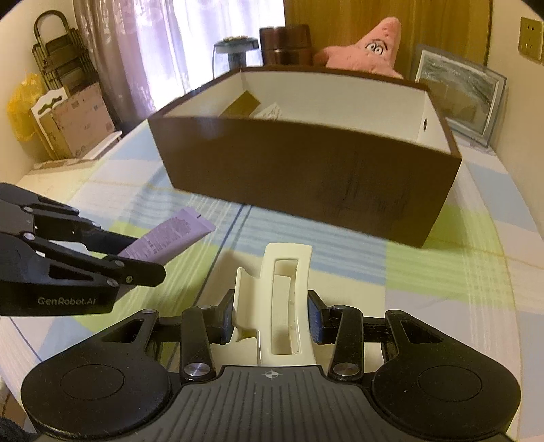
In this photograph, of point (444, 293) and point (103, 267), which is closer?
point (103, 267)

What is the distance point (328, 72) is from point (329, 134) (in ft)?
0.82

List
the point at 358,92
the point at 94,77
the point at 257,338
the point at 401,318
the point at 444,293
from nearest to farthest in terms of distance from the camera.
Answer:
the point at 401,318, the point at 257,338, the point at 444,293, the point at 358,92, the point at 94,77

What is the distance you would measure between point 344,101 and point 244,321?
0.40m

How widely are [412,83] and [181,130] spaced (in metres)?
0.35

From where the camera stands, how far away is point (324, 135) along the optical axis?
0.20 metres

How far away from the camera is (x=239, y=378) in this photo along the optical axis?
5.5 centimetres

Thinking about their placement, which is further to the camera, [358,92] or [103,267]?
[358,92]

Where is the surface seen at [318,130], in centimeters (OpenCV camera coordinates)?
(3.9, -8.9, 19.8)

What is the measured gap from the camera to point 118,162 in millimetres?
427

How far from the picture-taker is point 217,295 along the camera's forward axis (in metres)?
0.23

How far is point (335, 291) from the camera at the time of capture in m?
0.23

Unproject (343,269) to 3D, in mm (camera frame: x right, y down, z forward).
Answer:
(69, 32, 240)

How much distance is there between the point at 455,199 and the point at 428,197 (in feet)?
0.50

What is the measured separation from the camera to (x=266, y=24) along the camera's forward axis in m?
1.06

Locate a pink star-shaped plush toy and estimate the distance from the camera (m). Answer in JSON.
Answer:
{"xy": [367, 51], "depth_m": 0.384}

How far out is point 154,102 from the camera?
5.193 feet

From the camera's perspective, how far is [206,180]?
306mm
